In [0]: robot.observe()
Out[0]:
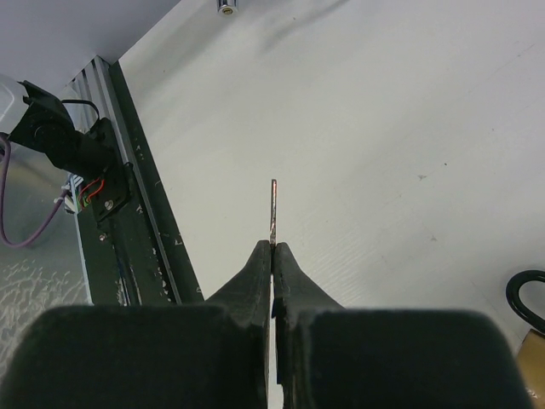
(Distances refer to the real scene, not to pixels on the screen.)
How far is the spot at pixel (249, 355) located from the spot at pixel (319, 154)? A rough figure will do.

0.34 m

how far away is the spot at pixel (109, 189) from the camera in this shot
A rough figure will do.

0.51 m

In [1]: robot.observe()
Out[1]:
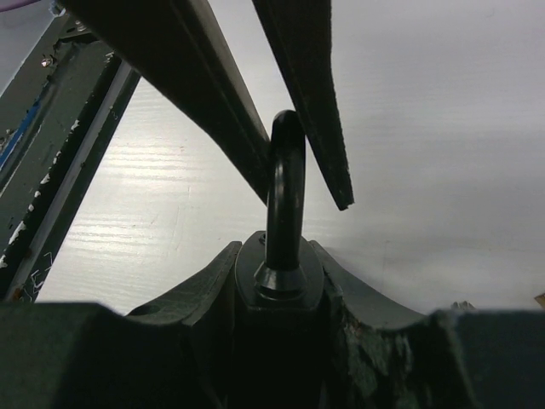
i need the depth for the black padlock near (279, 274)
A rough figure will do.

0.09 m

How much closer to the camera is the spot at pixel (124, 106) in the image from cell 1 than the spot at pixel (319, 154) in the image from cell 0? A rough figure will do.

0.10 m

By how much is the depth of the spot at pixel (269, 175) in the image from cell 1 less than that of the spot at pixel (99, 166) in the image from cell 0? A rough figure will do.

0.43 m

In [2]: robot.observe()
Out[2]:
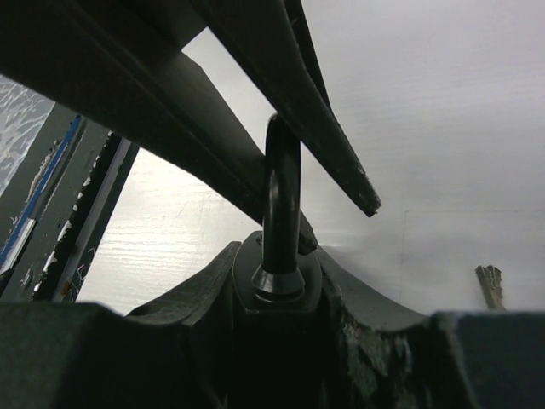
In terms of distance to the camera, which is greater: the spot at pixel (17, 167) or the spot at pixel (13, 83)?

The spot at pixel (13, 83)

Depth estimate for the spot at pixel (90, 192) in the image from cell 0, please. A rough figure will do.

0.53 m

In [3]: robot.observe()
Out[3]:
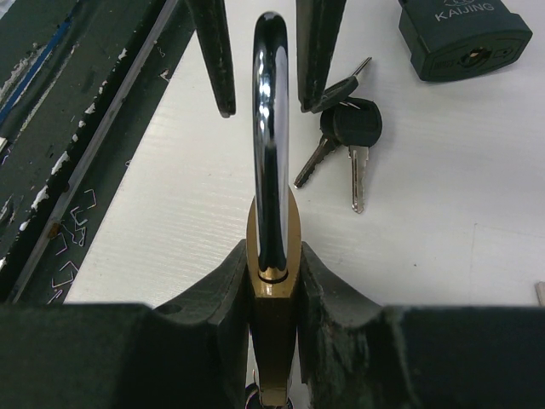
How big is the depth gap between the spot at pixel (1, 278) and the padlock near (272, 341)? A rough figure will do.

0.08 m

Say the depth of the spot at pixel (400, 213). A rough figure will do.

0.17 m

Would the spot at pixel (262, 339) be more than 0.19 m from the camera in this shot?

No

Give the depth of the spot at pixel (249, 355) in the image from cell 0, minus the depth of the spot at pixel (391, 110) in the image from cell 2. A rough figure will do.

-0.12 m

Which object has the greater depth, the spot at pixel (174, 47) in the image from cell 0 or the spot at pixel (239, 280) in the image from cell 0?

The spot at pixel (174, 47) in the image from cell 0

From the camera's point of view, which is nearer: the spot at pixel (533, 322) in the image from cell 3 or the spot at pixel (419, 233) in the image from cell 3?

The spot at pixel (533, 322) in the image from cell 3

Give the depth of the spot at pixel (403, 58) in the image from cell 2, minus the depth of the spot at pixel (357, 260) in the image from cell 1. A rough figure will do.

0.04 m

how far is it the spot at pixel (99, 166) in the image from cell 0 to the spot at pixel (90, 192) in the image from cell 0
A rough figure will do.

0.05 m

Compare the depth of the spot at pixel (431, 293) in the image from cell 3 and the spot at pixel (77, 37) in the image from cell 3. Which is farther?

The spot at pixel (77, 37) in the image from cell 3

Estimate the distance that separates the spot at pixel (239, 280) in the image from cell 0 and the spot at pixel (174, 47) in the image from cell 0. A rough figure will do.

0.59 m

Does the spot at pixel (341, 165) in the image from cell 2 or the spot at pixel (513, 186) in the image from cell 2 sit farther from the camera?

The spot at pixel (513, 186) in the image from cell 2

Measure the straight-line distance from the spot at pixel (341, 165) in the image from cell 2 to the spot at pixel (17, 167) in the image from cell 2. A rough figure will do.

0.37 m

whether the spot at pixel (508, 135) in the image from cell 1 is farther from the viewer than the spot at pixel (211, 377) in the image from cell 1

Yes

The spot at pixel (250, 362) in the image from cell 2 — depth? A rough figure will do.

0.09 m

